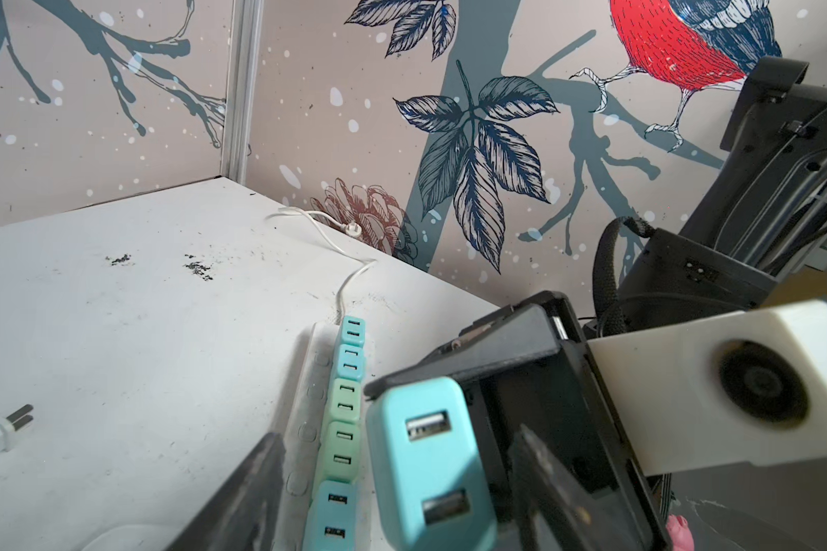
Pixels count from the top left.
Q: fingertips to the plug, full move in tool frame pls
Give it in cm. Format: JSON Count right and up and forward as positive.
A: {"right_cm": 1.0, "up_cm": -0.1, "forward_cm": -0.5}
Q: Along the gripper's forward direction, how far do the fingertips have left to the white power strip (cm)? Format: JSON
A: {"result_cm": 20.6}
Q: is the white power strip on the gripper's right side
Format: JSON
A: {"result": false}
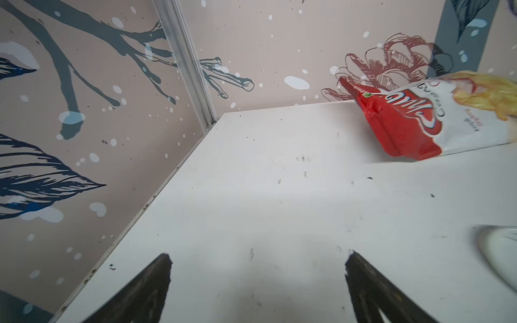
Q: fingertips to the chips bag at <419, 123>, full move in tool frame pls
Give it in cm. Format: JSON Use signs: + is right and up and forward.
A: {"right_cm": 21.2, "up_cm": 2.0, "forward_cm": 16.3}
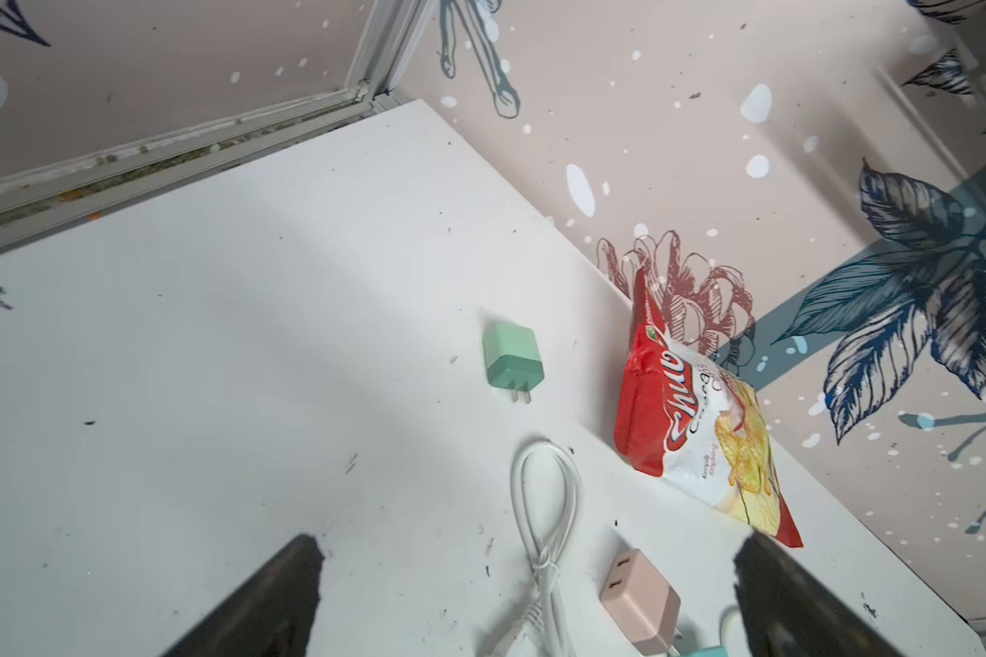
Q: fingertips to the pink plug, full move in tool frame pls
Give it in cm. Format: JSON Use signs: + is right and up and forward.
A: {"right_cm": 7.7, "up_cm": -20.3, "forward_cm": 11.2}
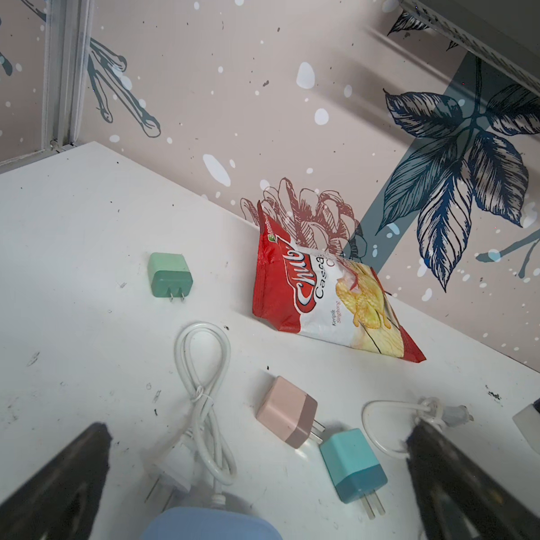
Q: fingertips to the blue socket at <209, 523>, full move in tool frame pls
Give it in cm. Format: JSON Positive means right and up and forward.
A: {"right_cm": -2.8, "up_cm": -12.9, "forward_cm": 3.8}
